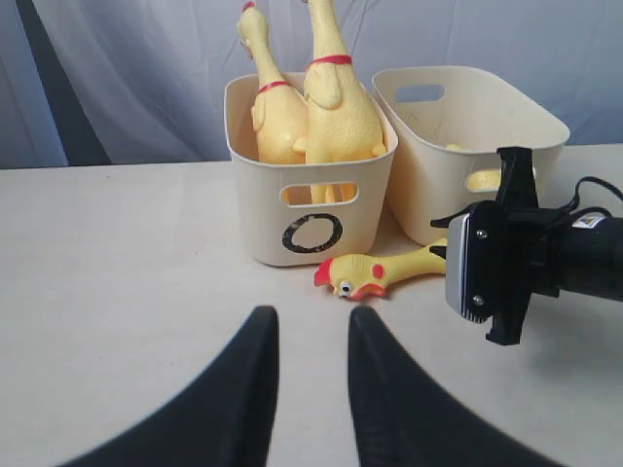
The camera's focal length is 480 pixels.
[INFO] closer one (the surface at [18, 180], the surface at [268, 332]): surface at [268, 332]
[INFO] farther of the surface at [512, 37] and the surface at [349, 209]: surface at [512, 37]
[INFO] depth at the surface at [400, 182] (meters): 0.569
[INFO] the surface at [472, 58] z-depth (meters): 0.834
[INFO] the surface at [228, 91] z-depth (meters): 0.601
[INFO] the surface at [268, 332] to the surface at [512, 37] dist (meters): 0.858
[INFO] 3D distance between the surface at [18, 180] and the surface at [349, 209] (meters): 0.485
